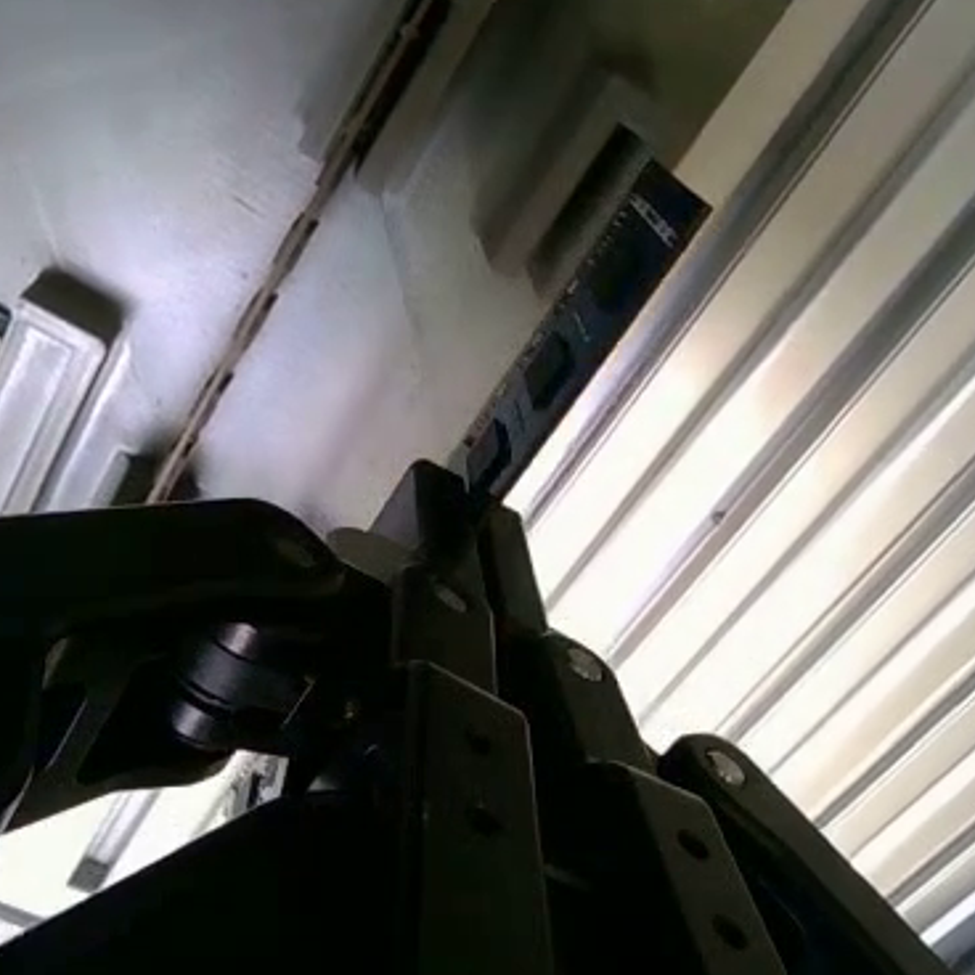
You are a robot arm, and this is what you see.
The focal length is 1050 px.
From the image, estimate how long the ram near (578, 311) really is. 0.05 m.
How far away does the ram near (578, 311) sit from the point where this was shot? 0.14 m.
